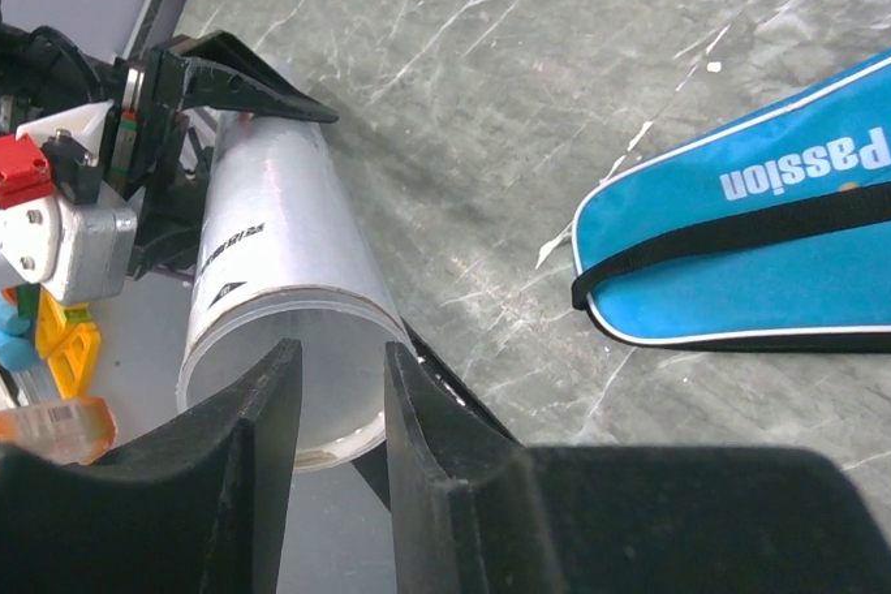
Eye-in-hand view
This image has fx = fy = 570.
The approach-axis offset between the TCP and the bag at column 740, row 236 is thirteen centimetres.
The lateral offset of the black strap from the gripper fingertips is twenty-four centimetres to the right.
For the fingers to line up with the bag, the hand should shift twenty-one centimetres to the right.
